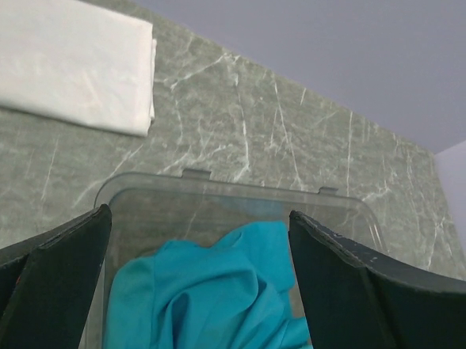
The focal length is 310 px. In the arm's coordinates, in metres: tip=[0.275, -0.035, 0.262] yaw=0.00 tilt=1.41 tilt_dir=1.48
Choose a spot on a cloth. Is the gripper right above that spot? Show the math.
Cloth: pixel (190, 304)
Where the gripper would land: (99, 290)
Offset right in the image ≈ 0.070 m
Offset up in the image ≈ -0.018 m
Image right, in the arm's axes = (cos(yaw), sin(yaw)) = (cos(0.00), sin(0.00)) = (1.000, 0.000)
Image up, in the arm's axes = (-sin(yaw), cos(yaw)) = (0.000, 1.000)
Move = offset right × image right + offset up × image up = 0.070 × (1.000, 0.000) + (-0.018) × (0.000, 1.000) = (0.070, -0.018) m
New position = tip + move = (0.275, -0.035) + (0.070, -0.018) = (0.345, -0.053) m
Length of the move = √(0.070² + (-0.018)²) = 0.072 m
Lined up (within 0.02 m)? 0.072 ≥ 0.02, so no
